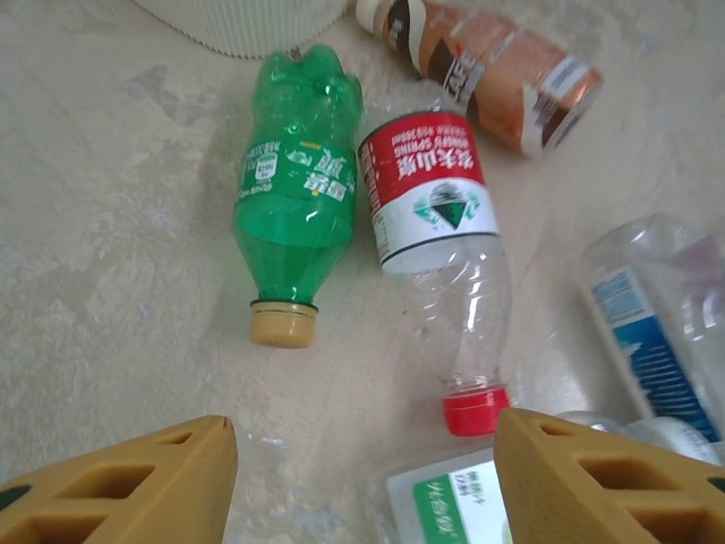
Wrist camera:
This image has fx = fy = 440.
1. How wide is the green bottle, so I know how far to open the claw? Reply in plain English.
I'd put it at 5.6 centimetres.
